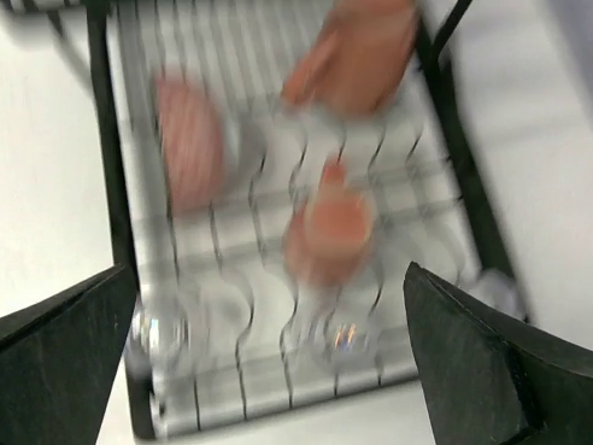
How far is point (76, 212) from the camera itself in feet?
1.329

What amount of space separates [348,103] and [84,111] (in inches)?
9.50

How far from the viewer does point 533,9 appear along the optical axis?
48.8cm

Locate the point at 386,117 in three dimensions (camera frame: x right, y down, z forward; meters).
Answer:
(0.081, -0.094, 0.428)

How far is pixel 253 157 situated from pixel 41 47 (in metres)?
0.238

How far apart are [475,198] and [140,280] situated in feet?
0.930

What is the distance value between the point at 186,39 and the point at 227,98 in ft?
0.249

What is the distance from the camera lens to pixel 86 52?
1.460ft

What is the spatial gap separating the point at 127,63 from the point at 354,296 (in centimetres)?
30.0

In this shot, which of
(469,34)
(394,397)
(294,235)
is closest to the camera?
(294,235)

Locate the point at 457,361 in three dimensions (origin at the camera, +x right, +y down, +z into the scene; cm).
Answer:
(3.6, 3.1, 10.6)

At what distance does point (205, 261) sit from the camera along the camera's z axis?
38.8 cm

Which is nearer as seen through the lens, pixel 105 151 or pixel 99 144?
pixel 105 151

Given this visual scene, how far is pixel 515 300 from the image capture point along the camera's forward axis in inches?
12.31

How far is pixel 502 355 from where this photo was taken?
0.084 meters

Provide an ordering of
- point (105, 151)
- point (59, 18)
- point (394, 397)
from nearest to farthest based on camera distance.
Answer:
point (59, 18) → point (105, 151) → point (394, 397)

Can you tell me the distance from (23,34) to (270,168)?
0.279 m

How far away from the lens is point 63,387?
103 mm

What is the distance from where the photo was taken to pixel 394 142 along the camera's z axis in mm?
424

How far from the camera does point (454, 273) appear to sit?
0.399m

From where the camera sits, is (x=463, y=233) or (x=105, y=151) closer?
(x=105, y=151)

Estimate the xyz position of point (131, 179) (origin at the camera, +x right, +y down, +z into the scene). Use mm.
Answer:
(-146, -38, 415)

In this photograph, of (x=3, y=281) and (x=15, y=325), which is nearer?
(x=15, y=325)
